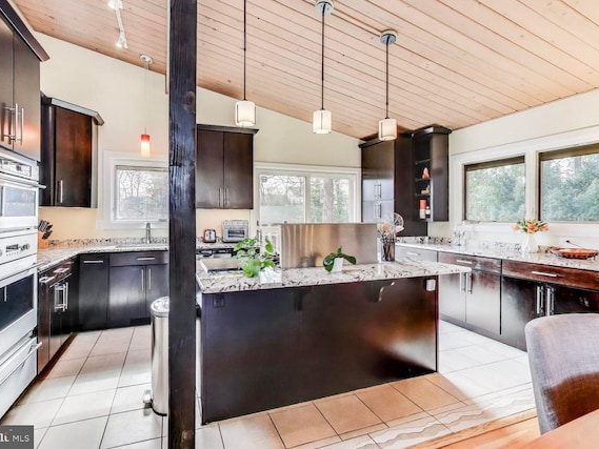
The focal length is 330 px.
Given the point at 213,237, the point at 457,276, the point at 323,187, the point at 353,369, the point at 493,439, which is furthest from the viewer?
the point at 323,187

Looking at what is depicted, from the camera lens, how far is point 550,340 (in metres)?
1.08

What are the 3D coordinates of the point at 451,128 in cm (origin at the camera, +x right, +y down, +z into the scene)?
(212, -134, 458)

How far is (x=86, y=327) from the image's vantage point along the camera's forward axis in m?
3.65

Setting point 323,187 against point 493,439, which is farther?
point 323,187

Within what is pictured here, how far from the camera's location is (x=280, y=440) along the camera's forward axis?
74.7 inches

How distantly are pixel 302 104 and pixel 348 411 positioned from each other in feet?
12.6

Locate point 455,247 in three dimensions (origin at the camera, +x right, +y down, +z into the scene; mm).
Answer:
(1989, 296, 4194)

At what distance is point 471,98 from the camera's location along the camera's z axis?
3.71 metres

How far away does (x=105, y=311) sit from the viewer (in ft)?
12.1

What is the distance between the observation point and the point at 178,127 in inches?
60.2

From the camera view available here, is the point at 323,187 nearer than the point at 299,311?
No

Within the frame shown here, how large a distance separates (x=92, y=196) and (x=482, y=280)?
4.63m

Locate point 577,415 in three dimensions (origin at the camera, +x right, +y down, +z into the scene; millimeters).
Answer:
(891, 614, 1054)

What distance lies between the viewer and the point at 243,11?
297 centimetres

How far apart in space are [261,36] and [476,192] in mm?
3336

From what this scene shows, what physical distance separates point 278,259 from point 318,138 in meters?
3.16

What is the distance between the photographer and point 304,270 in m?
2.36

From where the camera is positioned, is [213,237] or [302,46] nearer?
[302,46]

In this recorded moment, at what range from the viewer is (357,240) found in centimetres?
271

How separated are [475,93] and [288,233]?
276 centimetres

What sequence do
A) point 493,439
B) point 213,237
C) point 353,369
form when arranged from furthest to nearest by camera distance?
point 213,237 → point 353,369 → point 493,439

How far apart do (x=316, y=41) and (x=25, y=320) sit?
10.9 ft
